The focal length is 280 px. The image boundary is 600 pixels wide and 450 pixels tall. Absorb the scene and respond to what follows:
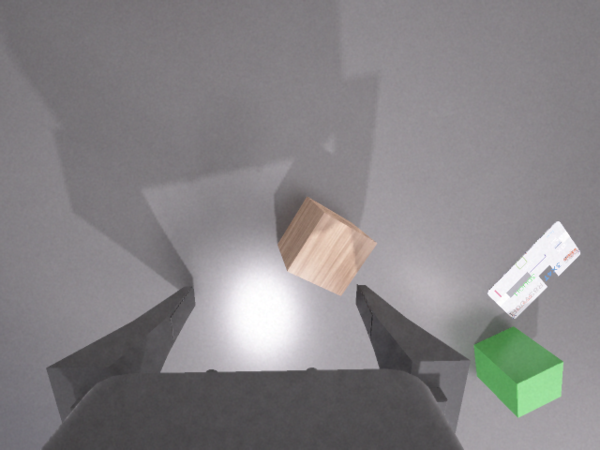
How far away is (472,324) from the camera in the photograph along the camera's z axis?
25.8 centimetres

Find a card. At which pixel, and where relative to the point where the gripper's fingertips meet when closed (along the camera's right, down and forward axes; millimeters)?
[534, 270], offset (229, -5, 67)

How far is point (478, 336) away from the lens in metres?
0.27

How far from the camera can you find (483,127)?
0.640 feet

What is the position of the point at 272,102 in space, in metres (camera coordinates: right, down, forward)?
(-0.016, -0.071, 0.160)

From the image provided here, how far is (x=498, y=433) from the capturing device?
32.9 centimetres

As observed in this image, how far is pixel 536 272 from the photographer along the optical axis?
0.830 ft

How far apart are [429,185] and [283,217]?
10.9cm

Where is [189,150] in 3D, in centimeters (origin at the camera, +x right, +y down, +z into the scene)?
(-6.3, -4.3, 15.9)

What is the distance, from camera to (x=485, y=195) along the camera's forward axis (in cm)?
21.4

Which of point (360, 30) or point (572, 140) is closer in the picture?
point (360, 30)

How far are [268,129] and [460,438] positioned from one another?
15.38 inches

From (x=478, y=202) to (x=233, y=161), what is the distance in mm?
186

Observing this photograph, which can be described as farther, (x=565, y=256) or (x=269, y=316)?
(x=565, y=256)

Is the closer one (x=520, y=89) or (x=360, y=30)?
(x=360, y=30)

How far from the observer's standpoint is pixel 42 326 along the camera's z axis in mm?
173

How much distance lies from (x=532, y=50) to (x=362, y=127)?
5.00 inches

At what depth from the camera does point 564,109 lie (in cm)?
20.5

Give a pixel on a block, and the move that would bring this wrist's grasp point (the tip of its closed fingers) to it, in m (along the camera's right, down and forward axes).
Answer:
(323, 247), offset (0.029, -0.034, -0.030)
